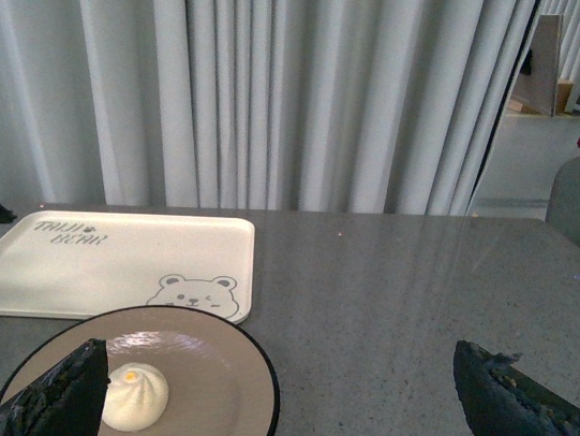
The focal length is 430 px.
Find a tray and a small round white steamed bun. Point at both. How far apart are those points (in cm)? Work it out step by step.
Tray: at (63, 263), depth: about 58.6 cm
Small round white steamed bun: at (135, 403), depth: about 33.0 cm
Gap across the image: about 19.1 cm
Depth gap = 58.6 - 33.0 = 25.6 cm
Total distance = sqrt(gap across the image^2 + depth gap^2) = sqrt(19.1^2 + 25.6^2) = 31.9 cm
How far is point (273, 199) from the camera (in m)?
0.742
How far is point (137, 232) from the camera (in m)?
0.669
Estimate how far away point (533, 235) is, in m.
0.691
